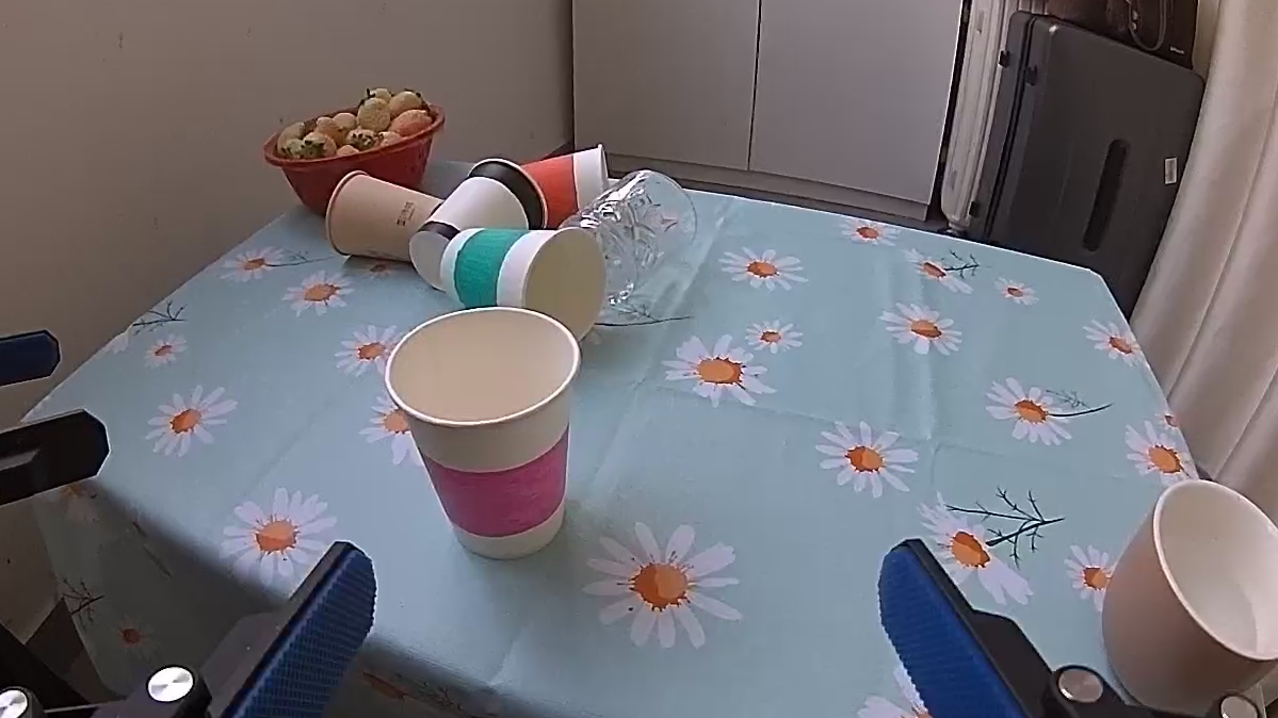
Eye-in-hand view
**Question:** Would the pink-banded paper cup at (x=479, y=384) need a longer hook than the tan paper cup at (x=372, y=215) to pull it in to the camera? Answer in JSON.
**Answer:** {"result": "no"}

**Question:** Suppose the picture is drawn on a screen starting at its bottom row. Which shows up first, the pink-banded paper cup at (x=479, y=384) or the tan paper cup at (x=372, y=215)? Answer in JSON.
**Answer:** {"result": "the pink-banded paper cup"}

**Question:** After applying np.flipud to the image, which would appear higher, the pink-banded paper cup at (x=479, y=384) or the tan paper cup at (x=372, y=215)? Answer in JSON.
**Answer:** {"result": "the pink-banded paper cup"}

